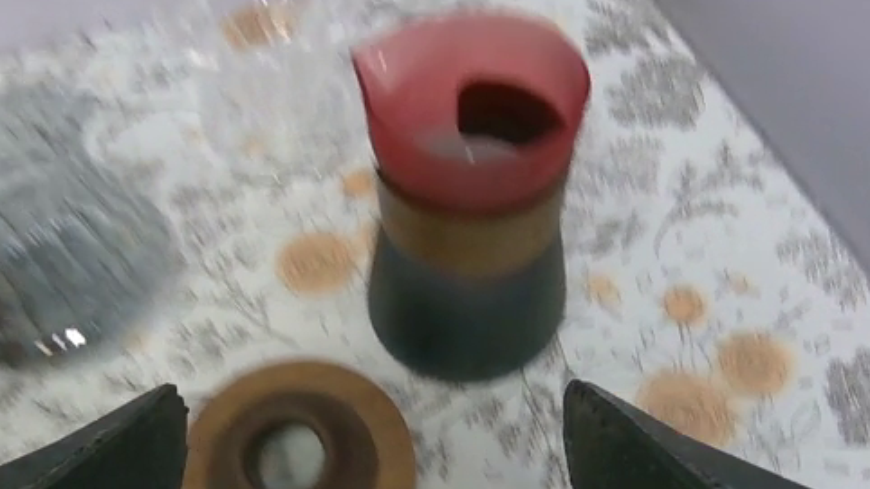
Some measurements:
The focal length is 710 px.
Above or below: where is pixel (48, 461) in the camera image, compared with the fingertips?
below
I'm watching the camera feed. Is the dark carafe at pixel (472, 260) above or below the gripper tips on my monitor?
above
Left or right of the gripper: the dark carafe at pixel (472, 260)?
right
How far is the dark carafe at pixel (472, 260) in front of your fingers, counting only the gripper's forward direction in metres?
0.090 meters
